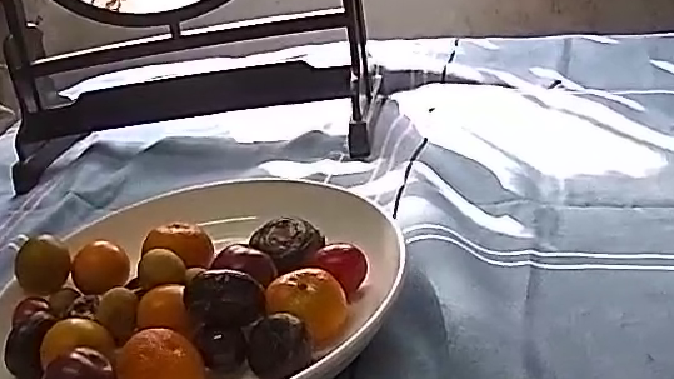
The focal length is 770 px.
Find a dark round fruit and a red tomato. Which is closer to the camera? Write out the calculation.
Dark round fruit: pixel (216, 295), depth ≈ 38.0 cm
Red tomato: pixel (342, 262), depth ≈ 44.2 cm
Depths: 38.0 < 44.2
Closer: dark round fruit
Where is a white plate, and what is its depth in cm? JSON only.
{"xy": [231, 212], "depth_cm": 52.2}
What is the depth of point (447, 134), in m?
0.655
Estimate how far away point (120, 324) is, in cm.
40.9
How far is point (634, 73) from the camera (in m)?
0.738
